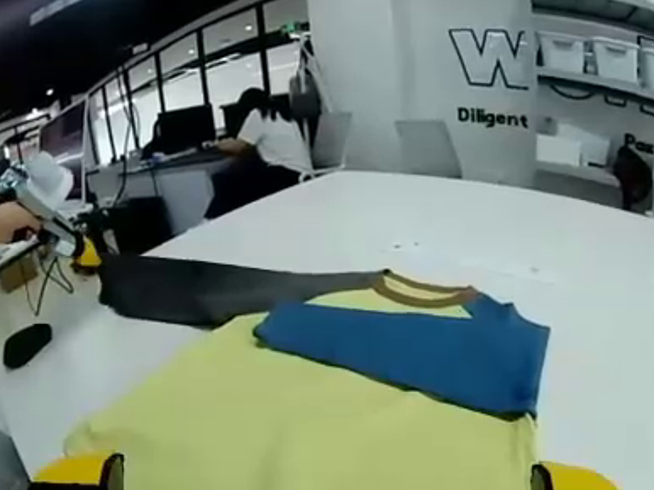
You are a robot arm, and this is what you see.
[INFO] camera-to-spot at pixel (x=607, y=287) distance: 42 centimetres.
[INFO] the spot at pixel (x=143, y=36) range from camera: 387 centimetres.
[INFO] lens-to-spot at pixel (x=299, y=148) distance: 215 centimetres.
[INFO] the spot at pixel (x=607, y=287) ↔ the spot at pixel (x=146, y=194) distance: 277 centimetres.
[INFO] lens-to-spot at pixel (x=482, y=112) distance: 232 centimetres.
